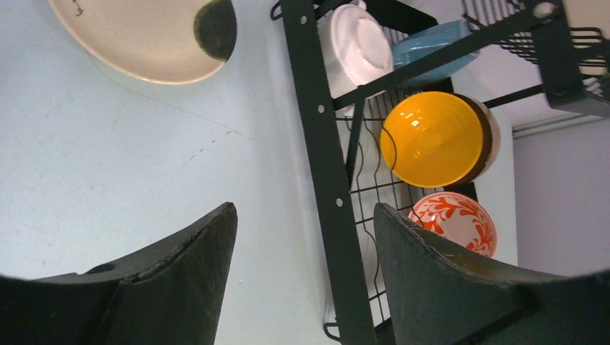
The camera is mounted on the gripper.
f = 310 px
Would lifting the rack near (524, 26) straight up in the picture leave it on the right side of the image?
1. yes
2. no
1. yes

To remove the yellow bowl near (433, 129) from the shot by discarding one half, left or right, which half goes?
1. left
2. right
2. right

